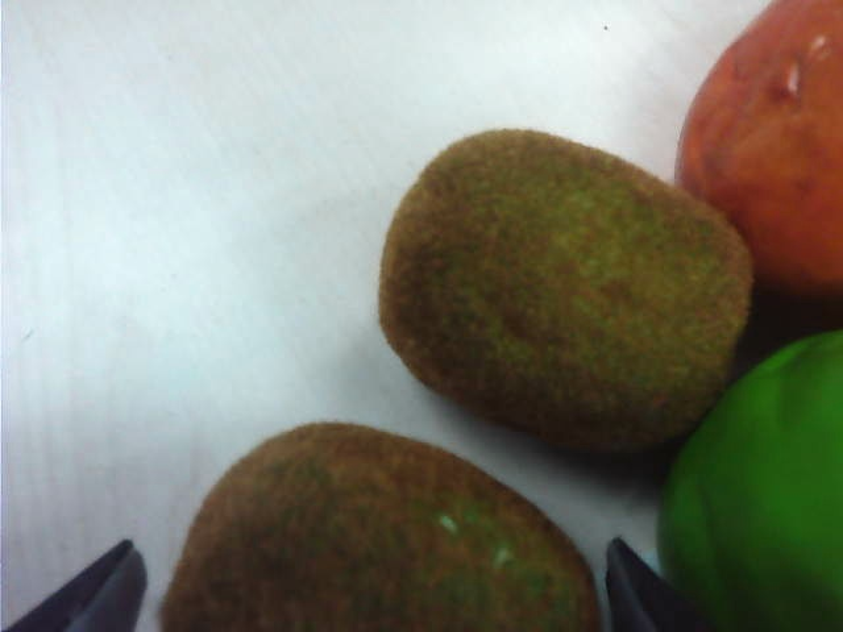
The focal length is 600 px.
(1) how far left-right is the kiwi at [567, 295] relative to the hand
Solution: 3.1 cm right
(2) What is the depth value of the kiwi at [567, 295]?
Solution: 9.8 cm
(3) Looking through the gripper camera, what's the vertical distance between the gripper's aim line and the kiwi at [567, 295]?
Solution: 3.3 cm up
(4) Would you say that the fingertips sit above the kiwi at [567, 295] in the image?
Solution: no
